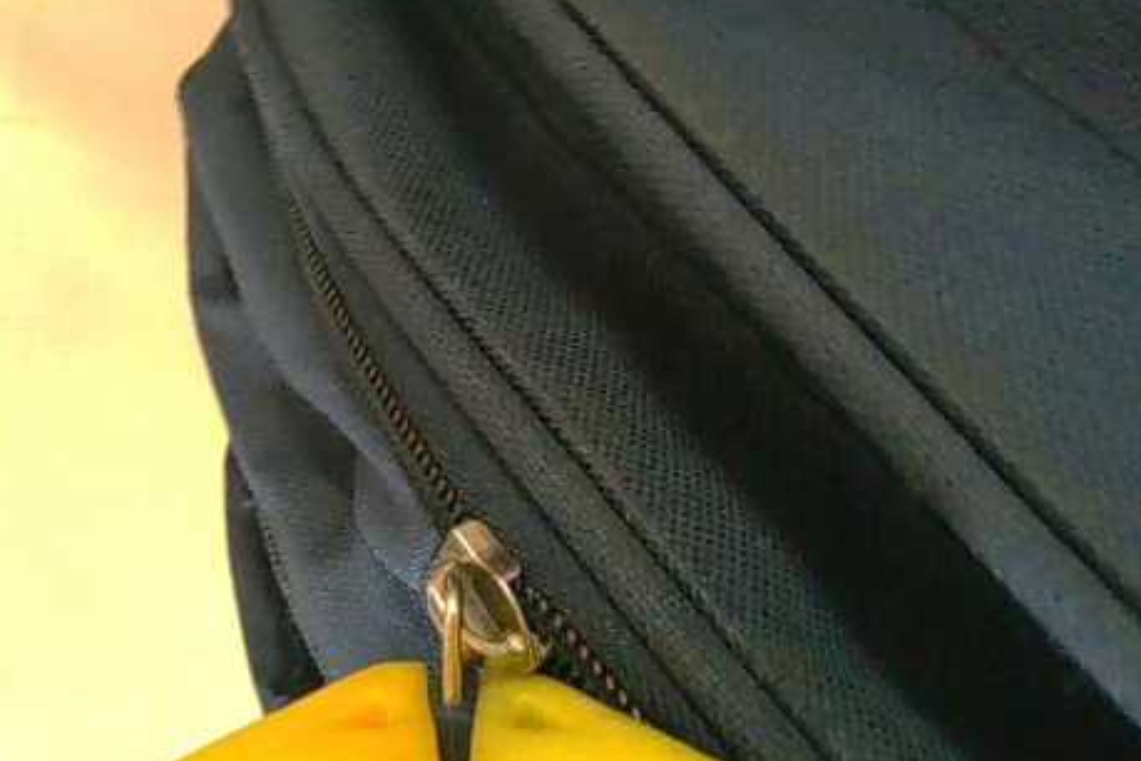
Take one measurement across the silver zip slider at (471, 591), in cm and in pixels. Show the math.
Actual size ≈ 1.3 cm
Endpoints: (454, 527), (490, 662)
Apparent size = √((490 - 454)² + (662 - 527)²) = 140 px
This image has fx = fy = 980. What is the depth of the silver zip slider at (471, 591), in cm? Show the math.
Depth = focal length × actual size / apparent size = 980 × 1.3 / 140 = 9.1 cm
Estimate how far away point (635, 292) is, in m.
0.11
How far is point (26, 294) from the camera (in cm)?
32.7
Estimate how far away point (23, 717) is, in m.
0.28
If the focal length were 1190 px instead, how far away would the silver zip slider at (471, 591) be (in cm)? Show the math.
Depth = focal length × actual size / apparent size = 1190 × 1.3 / 140 = 11.1 cm
